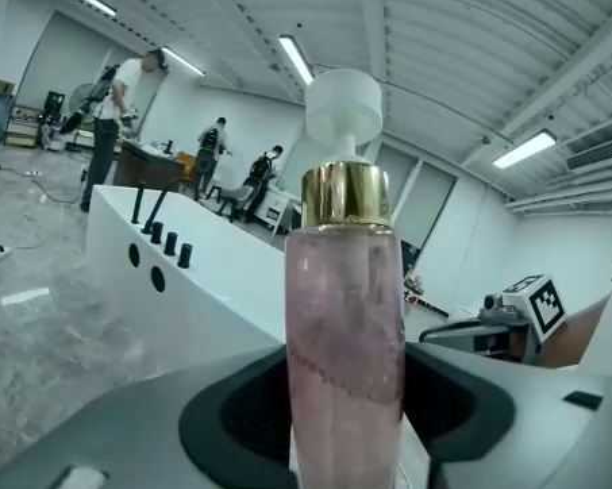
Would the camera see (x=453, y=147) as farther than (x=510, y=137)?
Yes

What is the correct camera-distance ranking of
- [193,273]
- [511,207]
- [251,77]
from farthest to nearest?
[251,77] > [511,207] > [193,273]

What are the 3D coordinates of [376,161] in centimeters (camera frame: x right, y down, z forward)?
(141.3, -174.2, 387.1)

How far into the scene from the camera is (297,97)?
3821mm

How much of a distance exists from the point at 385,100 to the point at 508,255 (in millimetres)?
3655

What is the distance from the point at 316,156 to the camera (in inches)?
165.76

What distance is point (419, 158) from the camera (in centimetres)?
344.7

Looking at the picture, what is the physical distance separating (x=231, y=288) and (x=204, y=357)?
30.7 cm

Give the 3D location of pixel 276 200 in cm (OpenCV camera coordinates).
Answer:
(-58.5, -84.9, 394.8)

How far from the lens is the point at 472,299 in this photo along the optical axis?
310.2cm

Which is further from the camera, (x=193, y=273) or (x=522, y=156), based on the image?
(x=522, y=156)

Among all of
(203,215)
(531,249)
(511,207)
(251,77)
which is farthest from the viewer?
(251,77)

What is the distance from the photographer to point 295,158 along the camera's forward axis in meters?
4.381

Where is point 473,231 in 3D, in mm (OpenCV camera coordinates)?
(3175, -256, 3096)

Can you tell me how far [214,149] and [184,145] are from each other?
255.9cm

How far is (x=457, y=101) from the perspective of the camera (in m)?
1.834

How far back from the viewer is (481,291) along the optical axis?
3016 millimetres

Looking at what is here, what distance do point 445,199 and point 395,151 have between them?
1.418 metres

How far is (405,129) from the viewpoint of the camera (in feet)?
10.794

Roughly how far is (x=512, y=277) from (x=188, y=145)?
26.458 feet

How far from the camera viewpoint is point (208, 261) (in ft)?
2.882

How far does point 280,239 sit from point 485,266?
402.8cm

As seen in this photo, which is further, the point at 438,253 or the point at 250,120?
the point at 250,120
